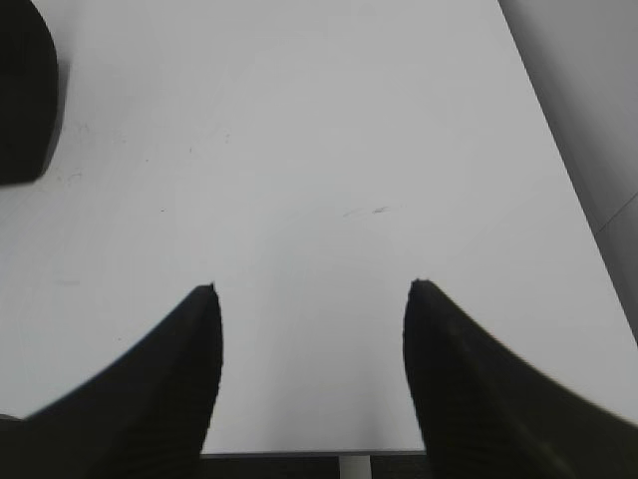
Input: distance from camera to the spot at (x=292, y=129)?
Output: Somewhere near 17.3 inches.
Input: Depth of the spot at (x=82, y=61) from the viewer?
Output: Looks like 18.5 inches.
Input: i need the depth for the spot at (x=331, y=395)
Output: Depth: 12.6 inches.
